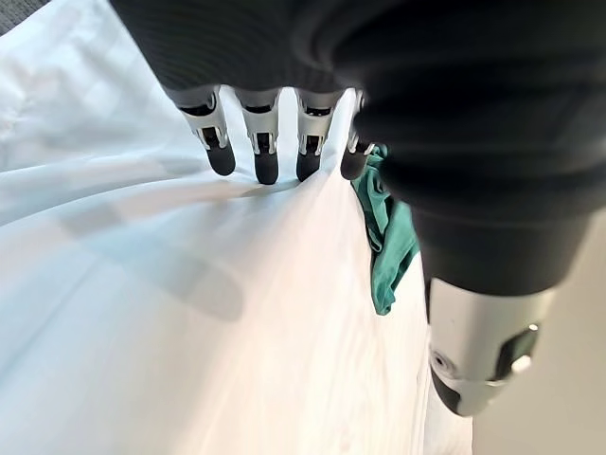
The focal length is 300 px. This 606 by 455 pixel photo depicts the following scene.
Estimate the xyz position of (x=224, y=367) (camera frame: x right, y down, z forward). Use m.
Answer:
(-0.040, 0.057, 0.139)

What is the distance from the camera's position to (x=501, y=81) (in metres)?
0.042

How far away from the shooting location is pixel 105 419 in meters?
0.110

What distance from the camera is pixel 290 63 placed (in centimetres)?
6.6

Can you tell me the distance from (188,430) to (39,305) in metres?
0.077

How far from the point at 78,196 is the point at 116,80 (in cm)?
7.0

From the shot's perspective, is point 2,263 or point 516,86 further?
point 2,263

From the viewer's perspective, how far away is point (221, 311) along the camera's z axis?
0.472 feet

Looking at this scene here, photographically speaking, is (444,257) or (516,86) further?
(444,257)

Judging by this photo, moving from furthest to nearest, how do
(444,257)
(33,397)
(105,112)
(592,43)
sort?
(105,112), (33,397), (444,257), (592,43)

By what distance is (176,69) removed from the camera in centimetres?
7.3

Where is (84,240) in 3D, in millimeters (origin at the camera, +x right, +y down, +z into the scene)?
(-98, -2, 130)

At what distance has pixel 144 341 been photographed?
0.125 meters

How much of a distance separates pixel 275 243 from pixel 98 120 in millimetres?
108

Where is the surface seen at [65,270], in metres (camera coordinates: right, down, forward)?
(-0.101, 0.011, 0.123)

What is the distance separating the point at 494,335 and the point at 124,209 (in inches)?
5.91

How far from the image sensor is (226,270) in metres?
0.151

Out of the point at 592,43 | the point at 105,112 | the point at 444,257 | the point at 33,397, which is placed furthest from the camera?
the point at 105,112

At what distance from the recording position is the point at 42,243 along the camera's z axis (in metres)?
0.121

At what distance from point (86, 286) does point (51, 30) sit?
5.26 inches

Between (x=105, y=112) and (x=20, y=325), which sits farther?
(x=105, y=112)

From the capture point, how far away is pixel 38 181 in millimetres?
128

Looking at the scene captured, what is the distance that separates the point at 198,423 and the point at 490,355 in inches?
4.56
